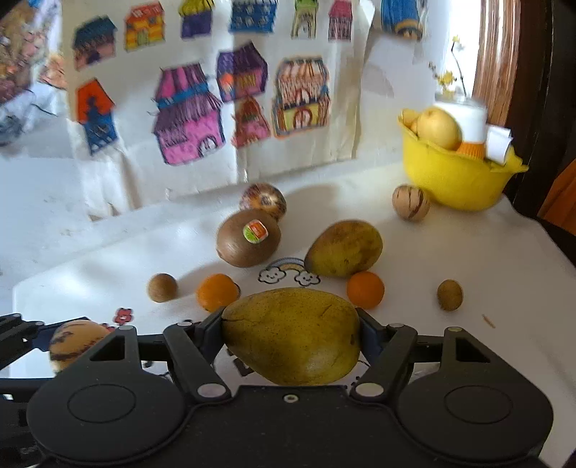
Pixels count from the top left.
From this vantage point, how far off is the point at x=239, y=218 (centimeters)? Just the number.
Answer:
24.9
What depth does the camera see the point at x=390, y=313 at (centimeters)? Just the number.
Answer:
22.8
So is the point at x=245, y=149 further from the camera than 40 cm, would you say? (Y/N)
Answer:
N
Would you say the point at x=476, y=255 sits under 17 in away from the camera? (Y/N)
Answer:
Y
